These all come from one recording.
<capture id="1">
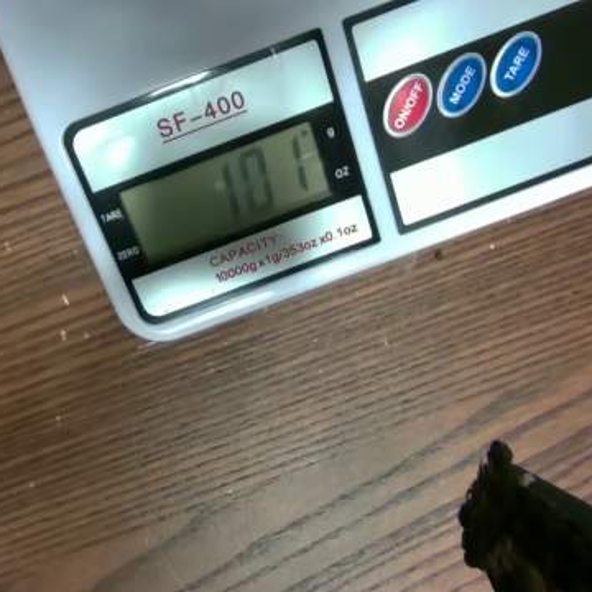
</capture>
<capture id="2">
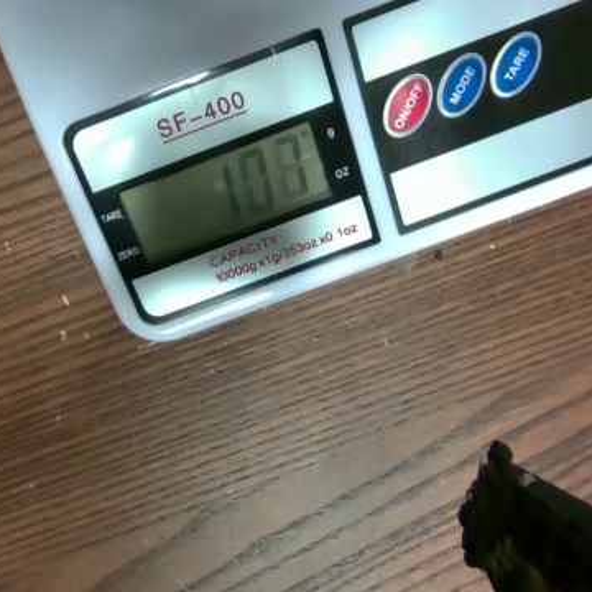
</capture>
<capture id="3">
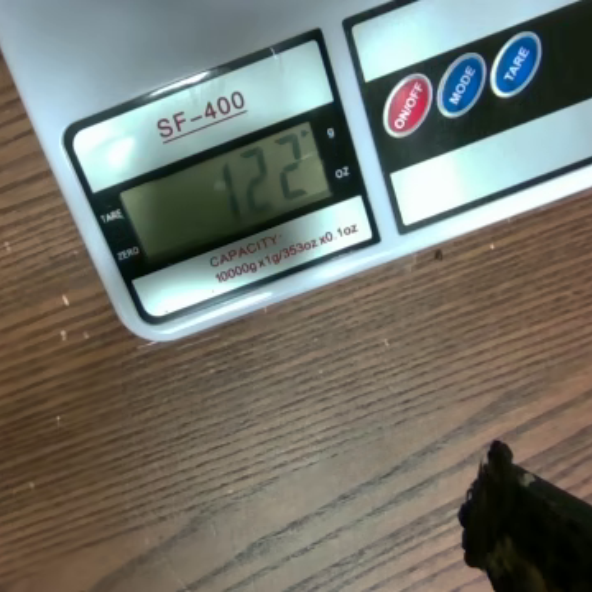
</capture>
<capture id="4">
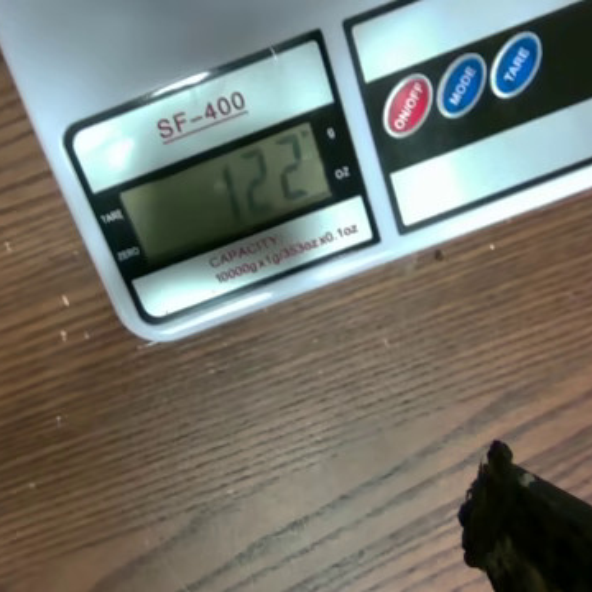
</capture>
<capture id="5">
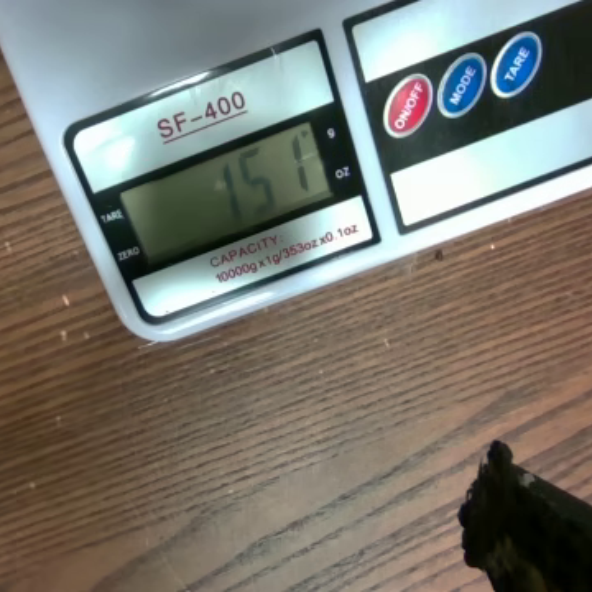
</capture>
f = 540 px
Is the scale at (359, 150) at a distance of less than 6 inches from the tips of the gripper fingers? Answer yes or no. yes
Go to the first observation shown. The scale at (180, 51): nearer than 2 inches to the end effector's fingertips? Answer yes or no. no
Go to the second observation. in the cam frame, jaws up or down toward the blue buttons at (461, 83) up
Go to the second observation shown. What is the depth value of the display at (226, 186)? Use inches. 5.4
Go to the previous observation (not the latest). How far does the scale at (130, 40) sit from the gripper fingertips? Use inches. 4.0
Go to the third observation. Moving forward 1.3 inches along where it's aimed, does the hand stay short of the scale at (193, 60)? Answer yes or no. yes
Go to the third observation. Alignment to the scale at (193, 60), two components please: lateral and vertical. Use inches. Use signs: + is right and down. (-0.3, -2.6)
